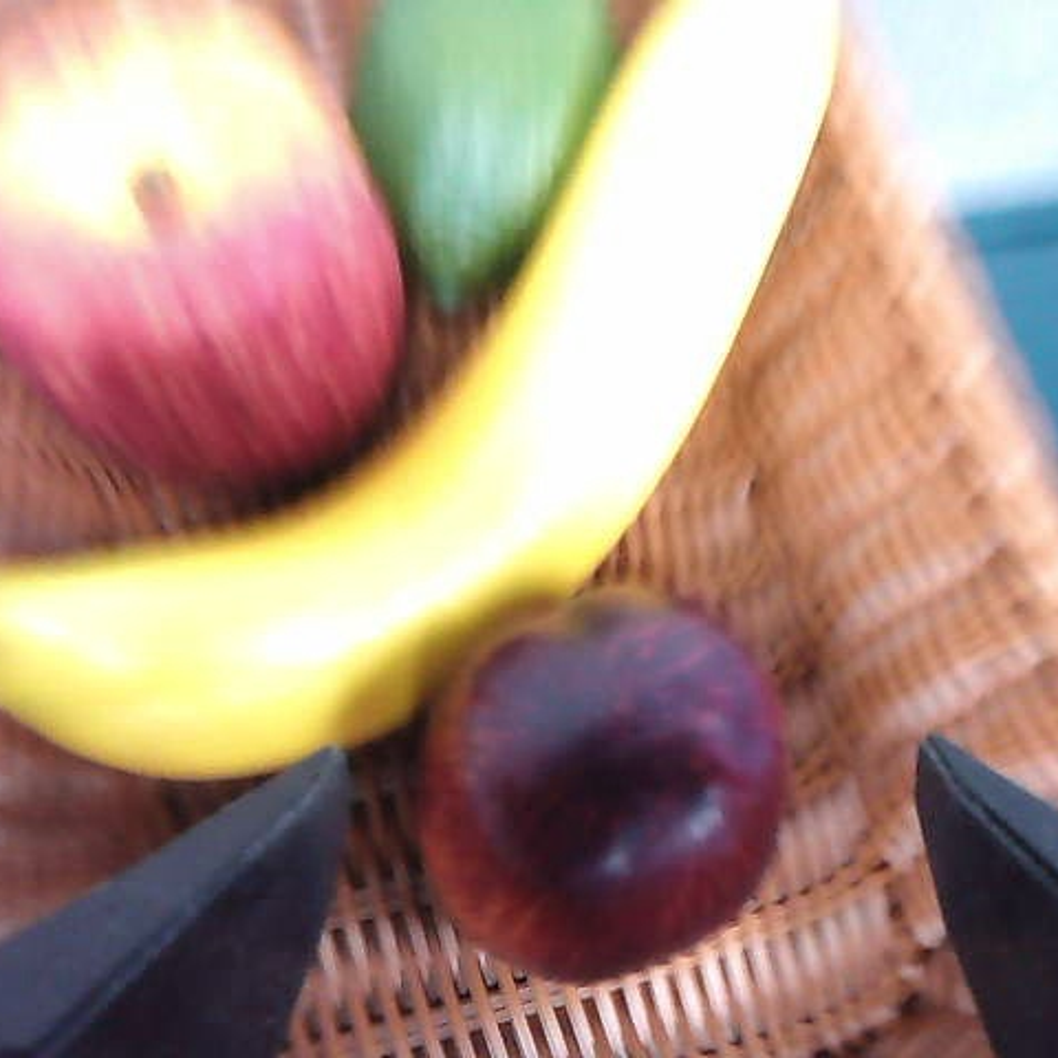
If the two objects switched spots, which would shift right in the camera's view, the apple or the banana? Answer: the apple
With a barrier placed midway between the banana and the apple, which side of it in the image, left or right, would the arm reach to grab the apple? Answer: left
